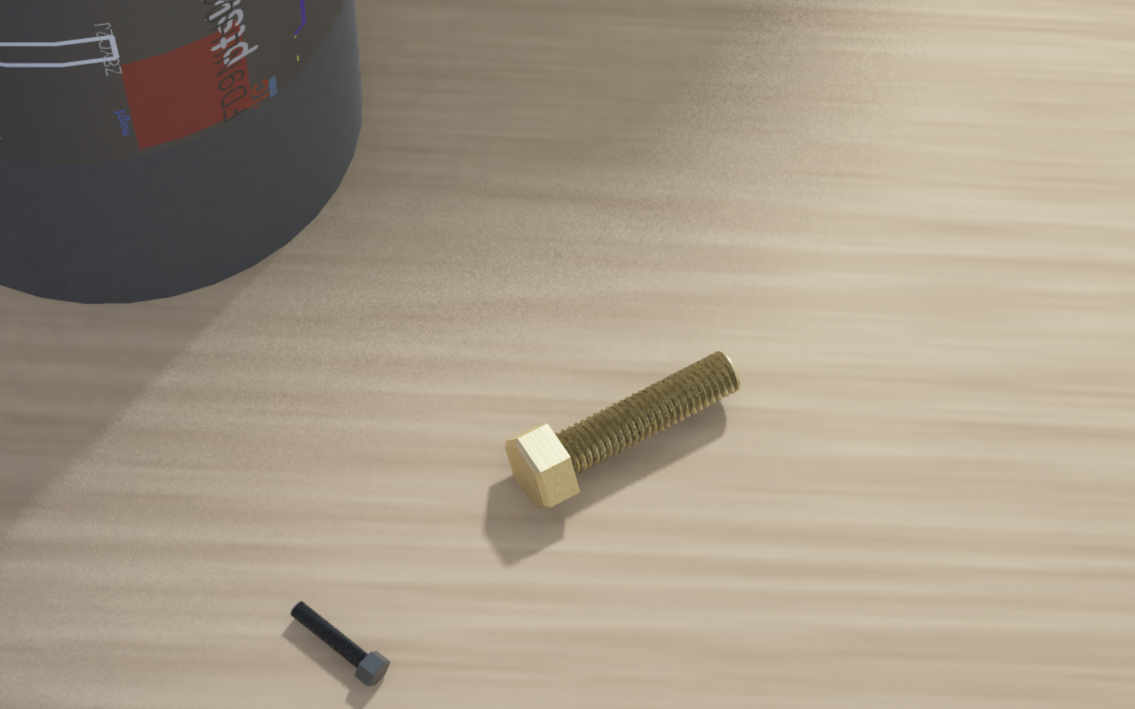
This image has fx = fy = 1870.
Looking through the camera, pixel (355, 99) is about 34.1 cm away.
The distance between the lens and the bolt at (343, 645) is 29.3 cm.
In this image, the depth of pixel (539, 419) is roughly 32.0 cm.
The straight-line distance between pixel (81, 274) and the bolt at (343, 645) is 8.2 cm.
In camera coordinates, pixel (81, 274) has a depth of 32.1 cm.
